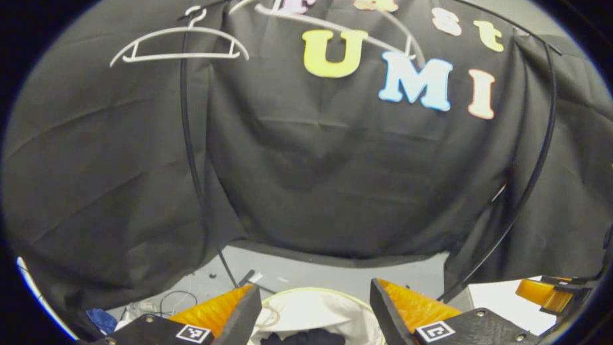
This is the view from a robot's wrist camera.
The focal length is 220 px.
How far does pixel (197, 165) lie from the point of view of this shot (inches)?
41.7 inches
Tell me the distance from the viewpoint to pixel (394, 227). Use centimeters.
116.3 centimeters
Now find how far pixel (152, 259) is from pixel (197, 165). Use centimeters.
66.2 centimeters
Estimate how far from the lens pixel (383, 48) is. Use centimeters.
80.9 centimeters
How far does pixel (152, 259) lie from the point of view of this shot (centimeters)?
83.3 centimeters
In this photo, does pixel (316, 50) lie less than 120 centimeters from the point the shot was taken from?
Yes
